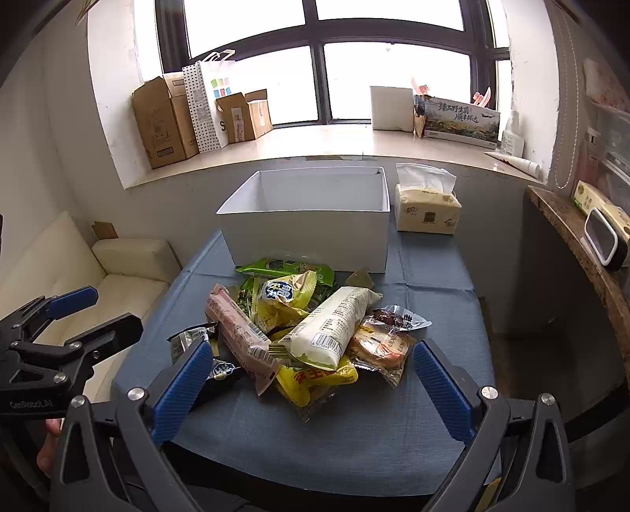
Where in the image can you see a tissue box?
(427, 205)

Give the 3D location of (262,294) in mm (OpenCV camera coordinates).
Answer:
(-63, 28, 316)

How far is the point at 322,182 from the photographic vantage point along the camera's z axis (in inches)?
20.43

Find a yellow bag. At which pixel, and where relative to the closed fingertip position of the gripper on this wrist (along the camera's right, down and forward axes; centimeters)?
[315, 378], offset (0.4, 7.5, 10.9)

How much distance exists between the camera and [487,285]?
26.48 inches

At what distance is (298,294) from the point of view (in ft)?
1.037

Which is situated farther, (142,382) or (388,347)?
(142,382)

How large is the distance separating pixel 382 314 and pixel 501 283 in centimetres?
66.4

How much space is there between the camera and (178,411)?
0.231ft

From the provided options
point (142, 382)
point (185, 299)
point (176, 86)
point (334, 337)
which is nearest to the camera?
point (334, 337)

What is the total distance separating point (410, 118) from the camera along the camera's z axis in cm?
70.3

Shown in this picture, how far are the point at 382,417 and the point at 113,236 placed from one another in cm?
137.2

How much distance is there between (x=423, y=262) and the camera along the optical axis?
41.2 cm

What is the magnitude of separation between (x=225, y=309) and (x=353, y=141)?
1.949 feet

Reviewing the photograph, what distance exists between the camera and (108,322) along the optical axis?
10.0 centimetres

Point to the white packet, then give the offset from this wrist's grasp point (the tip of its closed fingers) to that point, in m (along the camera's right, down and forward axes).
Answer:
(331, 327), offset (0.019, 0.016, 0.101)

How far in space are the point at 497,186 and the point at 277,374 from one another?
0.657 m

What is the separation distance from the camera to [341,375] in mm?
243

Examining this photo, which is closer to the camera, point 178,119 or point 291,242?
point 291,242

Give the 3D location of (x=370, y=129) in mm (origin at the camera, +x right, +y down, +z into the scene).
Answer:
(231, -551, 794)
